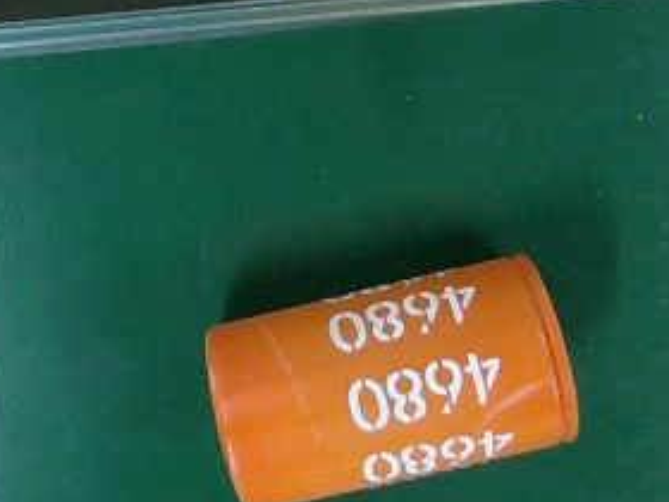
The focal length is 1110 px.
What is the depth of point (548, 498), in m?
0.31
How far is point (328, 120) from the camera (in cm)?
26.3
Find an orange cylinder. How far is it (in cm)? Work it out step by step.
Pixel: (438, 371)
Opposite edges: (219, 424), (563, 342)
Size in pixels = √((563 − 219)² + (424 − 342)²) = 354 px
True size ≈ 8.0 cm
Distance from the camera = focal length × true size ÷ size in pixels = 1110 × 8.0 ÷ 354 = 25.1 cm
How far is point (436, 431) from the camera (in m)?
0.25
